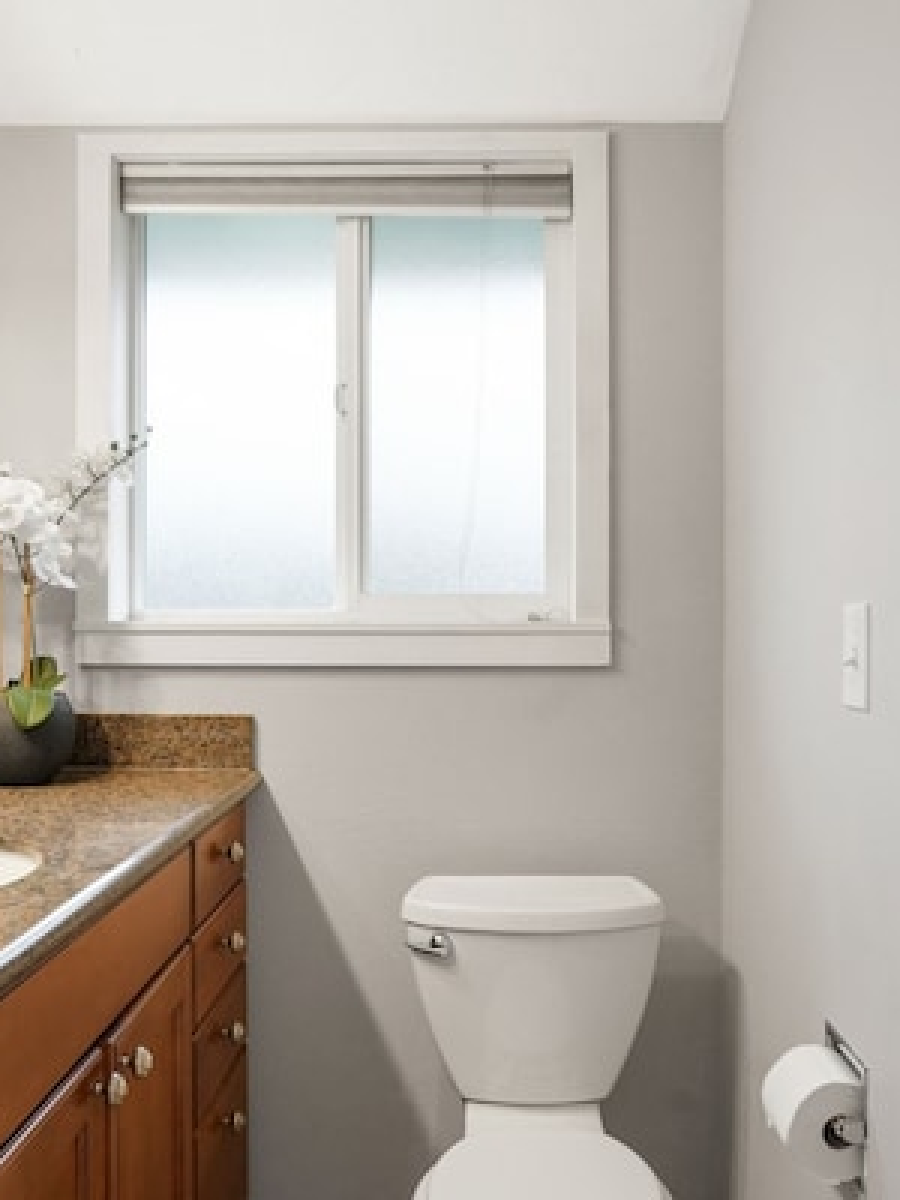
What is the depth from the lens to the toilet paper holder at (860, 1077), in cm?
122.0
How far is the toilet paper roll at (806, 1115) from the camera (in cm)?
122.3
